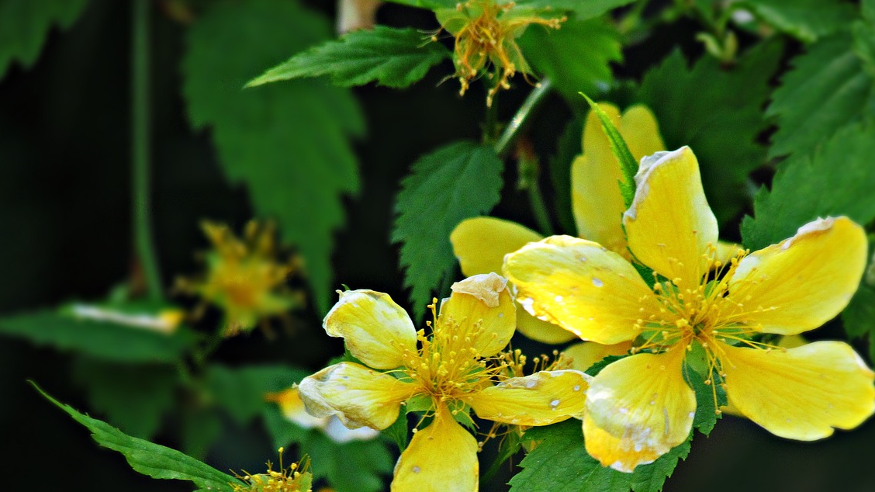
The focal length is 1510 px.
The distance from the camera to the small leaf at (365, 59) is 6.7 in.
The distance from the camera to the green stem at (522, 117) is 7.3 in.
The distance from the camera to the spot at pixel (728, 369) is 6.5 in.
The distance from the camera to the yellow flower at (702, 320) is 6.6 in.
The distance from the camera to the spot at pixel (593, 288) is 6.3 in.
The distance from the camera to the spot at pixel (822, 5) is 8.1 in.
